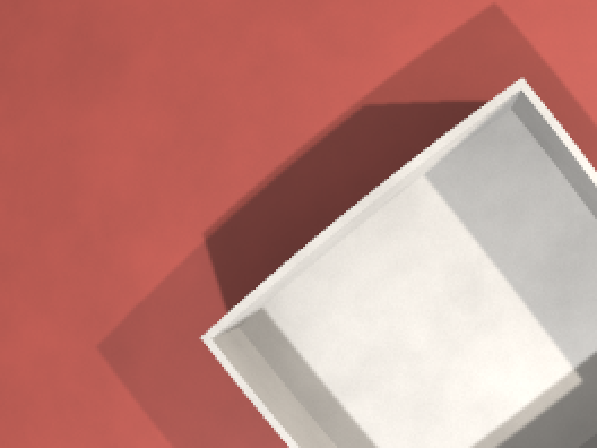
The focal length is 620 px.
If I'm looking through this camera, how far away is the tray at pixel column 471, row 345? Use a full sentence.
Measured from the camera, the tray at pixel column 471, row 345 is 0.247 m away.
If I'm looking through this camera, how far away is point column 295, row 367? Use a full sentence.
Measured from the camera, point column 295, row 367 is 0.264 m away.
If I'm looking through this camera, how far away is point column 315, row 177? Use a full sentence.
Measured from the camera, point column 315, row 177 is 0.268 m away.
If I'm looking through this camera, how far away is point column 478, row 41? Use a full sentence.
Measured from the camera, point column 478, row 41 is 0.254 m away.
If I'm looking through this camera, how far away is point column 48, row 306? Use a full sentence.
Measured from the camera, point column 48, row 306 is 0.297 m away.
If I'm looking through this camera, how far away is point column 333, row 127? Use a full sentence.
Measured from the camera, point column 333, row 127 is 0.267 m away.
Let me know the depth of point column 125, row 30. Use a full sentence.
Point column 125, row 30 appears at a camera distance of 0.292 m.
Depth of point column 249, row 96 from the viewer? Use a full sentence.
Seen from the camera, point column 249, row 96 lies at a depth of 0.276 m.
